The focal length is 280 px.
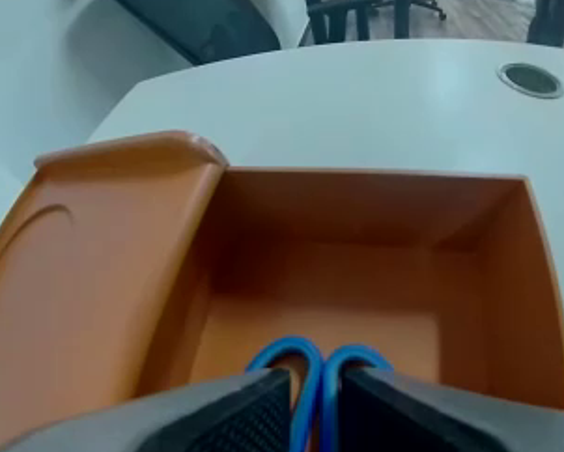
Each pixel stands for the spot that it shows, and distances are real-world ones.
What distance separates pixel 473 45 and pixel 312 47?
18.5 centimetres

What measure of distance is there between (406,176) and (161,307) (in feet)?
0.32

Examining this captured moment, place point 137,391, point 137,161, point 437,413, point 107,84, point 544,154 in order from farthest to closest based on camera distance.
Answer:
point 107,84
point 544,154
point 137,161
point 137,391
point 437,413

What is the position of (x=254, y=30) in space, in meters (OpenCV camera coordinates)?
(-0.093, -0.586, 0.760)

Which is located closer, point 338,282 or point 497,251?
point 497,251

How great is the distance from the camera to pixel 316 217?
0.420 feet

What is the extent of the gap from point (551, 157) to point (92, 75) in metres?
0.74

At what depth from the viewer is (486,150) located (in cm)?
15.9

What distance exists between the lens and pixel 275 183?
11.7 centimetres

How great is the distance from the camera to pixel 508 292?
0.276 ft

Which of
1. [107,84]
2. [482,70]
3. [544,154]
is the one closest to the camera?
[544,154]

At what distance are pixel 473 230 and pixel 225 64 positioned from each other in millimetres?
362

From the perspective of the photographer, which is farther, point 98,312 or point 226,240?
point 226,240

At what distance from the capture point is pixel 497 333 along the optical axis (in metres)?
0.09

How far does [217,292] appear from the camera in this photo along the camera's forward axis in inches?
5.70

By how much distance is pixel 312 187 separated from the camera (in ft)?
0.37

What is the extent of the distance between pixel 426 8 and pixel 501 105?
8.946 feet

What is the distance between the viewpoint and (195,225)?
4.05 inches

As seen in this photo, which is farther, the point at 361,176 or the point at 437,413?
the point at 361,176

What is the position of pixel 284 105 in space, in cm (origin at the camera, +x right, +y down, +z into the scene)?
(0.1, -11.0, 24.8)

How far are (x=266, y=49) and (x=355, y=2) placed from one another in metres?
0.31

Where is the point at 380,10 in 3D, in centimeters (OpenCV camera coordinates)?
(79.3, -188.6, 201.0)

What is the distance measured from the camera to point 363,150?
18.9 centimetres
